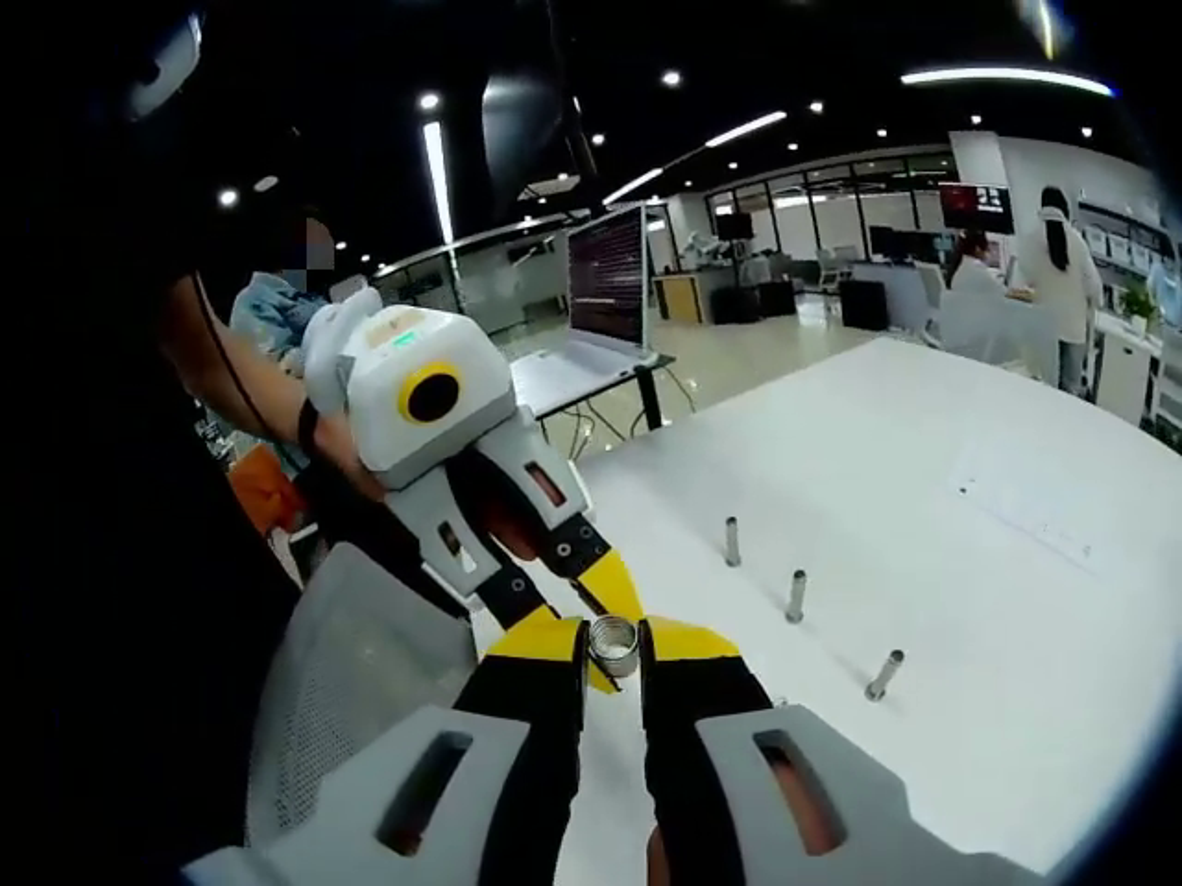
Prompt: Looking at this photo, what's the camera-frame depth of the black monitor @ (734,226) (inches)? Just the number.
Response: 176.3

